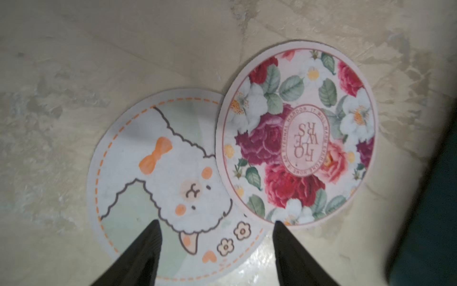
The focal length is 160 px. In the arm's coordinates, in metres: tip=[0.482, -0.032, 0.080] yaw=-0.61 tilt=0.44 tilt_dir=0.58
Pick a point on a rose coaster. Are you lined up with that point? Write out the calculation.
Rose coaster: at (296, 134)
Going straight down, the gripper lands at: (214, 192)
Error right in the picture ≈ 0.082 m
Error up in the picture ≈ 0.052 m
Picture right, in the arm's axes = (cos(yaw), sin(yaw)) = (cos(-0.61), sin(-0.61)) = (0.820, -0.573)
Picture up, in the arm's axes = (-sin(yaw), cos(yaw)) = (0.573, 0.820)
Move = error right × picture right + error up × picture up = 0.082 × (0.820, -0.573) + 0.052 × (0.573, 0.820) = (0.097, -0.004) m
Target = tip + move = (0.482, -0.032) + (0.097, -0.004) = (0.579, -0.036) m
Length of the move = √(0.097² + (-0.004)²) = 0.097 m
Lined up (within 0.02 m)? 0.097 ≥ 0.02, so no
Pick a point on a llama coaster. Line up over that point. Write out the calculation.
Llama coaster: at (158, 178)
Going straight down, the gripper lands at: (214, 192)
Error right in the picture ≈ -0.050 m
Error up in the picture ≈ 0.015 m
Picture right, in the arm's axes = (cos(yaw), sin(yaw)) = (cos(-0.61), sin(-0.61)) = (0.820, -0.573)
Picture up, in the arm's axes = (-sin(yaw), cos(yaw)) = (0.573, 0.820)
Move = error right × picture right + error up × picture up = -0.050 × (0.820, -0.573) + 0.015 × (0.573, 0.820) = (-0.032, 0.041) m
Target = tip + move = (0.482, -0.032) + (-0.032, 0.041) = (0.450, 0.009) m
Length of the move = √((-0.032)² + 0.041²) = 0.052 m
Lined up before moving (within 0.02 m)? 0.052 ≥ 0.02, so no
